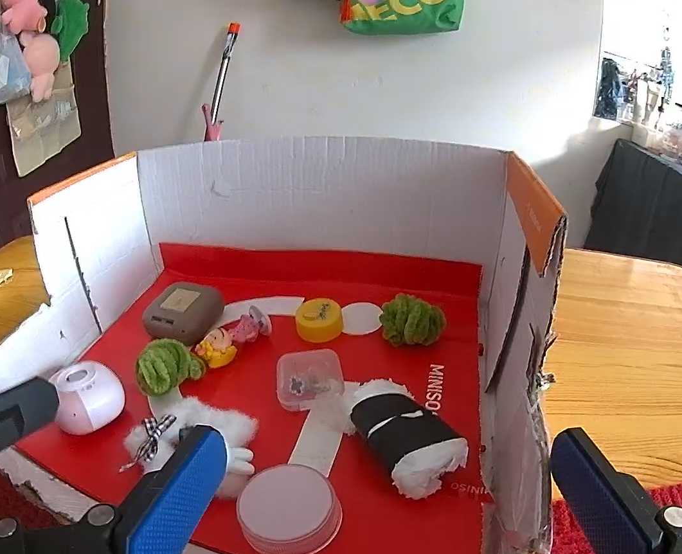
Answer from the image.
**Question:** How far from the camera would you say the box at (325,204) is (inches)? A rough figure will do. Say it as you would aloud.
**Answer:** ten inches

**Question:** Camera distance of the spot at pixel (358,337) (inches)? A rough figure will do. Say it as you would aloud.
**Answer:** nine inches

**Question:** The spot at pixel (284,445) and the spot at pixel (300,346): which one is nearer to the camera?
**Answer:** the spot at pixel (284,445)

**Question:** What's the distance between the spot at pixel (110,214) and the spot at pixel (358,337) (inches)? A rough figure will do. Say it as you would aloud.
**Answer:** eight inches

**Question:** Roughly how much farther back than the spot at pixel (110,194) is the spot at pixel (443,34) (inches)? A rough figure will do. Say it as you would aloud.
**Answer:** twenty-nine inches

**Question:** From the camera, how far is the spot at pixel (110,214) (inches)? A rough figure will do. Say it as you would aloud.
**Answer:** eleven inches

